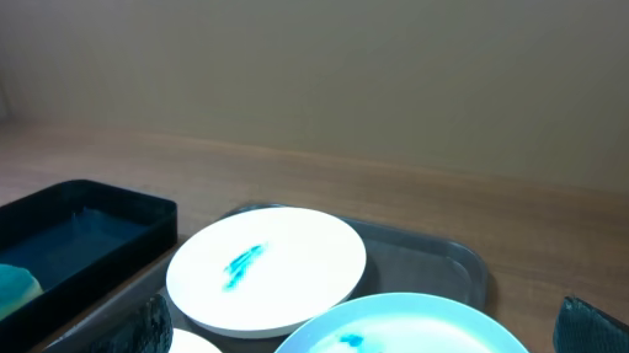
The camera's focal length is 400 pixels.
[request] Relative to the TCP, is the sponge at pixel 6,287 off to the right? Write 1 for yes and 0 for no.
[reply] 0
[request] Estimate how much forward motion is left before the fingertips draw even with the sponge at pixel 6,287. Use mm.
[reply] 183
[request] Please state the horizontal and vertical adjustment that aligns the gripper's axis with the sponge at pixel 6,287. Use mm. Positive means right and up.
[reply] (-296, -154)
